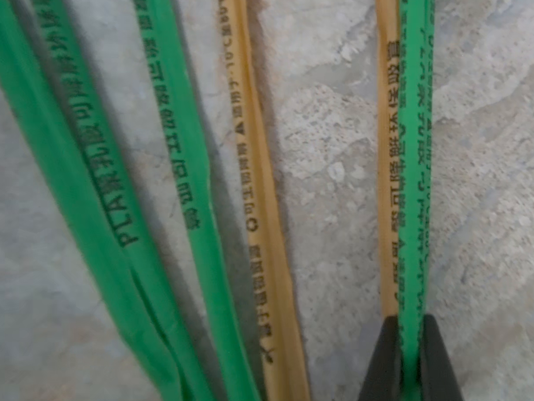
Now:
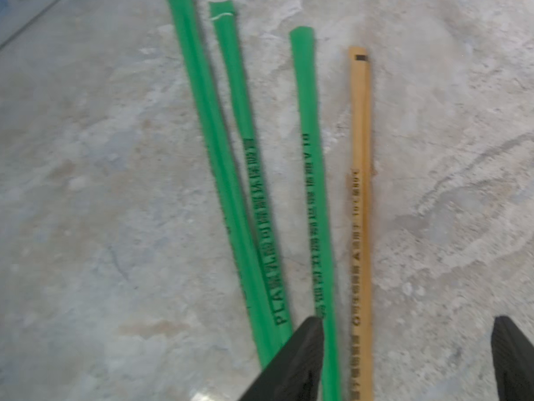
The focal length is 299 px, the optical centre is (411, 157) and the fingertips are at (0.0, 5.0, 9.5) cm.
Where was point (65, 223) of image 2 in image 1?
out of view
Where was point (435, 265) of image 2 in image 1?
[376, 132]
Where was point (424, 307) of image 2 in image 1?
[366, 194]
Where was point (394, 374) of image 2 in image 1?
[329, 293]
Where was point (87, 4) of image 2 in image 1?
out of view
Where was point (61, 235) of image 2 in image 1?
out of view
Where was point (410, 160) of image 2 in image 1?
out of view
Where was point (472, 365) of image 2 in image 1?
[449, 267]
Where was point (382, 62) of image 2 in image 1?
out of view
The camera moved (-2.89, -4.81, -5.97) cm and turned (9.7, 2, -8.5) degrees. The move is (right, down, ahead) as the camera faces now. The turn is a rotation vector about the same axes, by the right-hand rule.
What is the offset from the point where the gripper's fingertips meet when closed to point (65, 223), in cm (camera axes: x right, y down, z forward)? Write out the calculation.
Match in image 1: out of view, so can't triangulate
Depth ≈ 14.1 cm
Right of the camera ≈ -16.4 cm
Down from the camera ≈ 2.9 cm
From the fingertips = (right, down, depth) - fingertips = (-16.4, 2.9, 14.1) - (0.0, 5.0, 9.5) = (-16.4, -2.1, 4.6) cm
If I closed now, would that point be between the fingertips? no
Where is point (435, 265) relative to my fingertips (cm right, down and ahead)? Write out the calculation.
Match in image 1: (376, 132)
Lens distortion: small, but non-square pixels can throw off triangulation
Depth ≈ 16.4 cm
Right of the camera ≈ 1.3 cm
Down from the camera ≈ 5.5 cm
From the fingertips = (right, down, depth) - fingertips = (1.3, 5.5, 16.4) - (0.0, 5.0, 9.5) = (1.3, 0.5, 6.9) cm
If I closed now, would that point be between the fingertips? no
